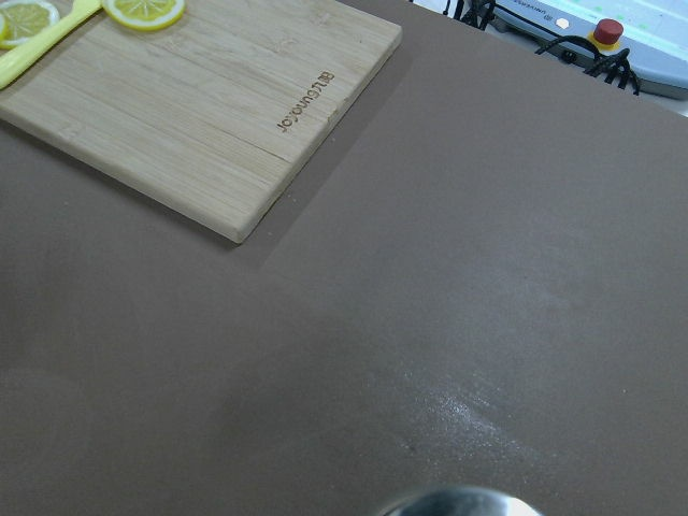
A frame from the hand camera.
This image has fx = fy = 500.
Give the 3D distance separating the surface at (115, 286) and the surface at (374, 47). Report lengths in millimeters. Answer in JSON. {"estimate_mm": 266}
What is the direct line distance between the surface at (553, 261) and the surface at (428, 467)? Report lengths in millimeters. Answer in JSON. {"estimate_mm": 158}
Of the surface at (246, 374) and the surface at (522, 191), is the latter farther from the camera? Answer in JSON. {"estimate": true}
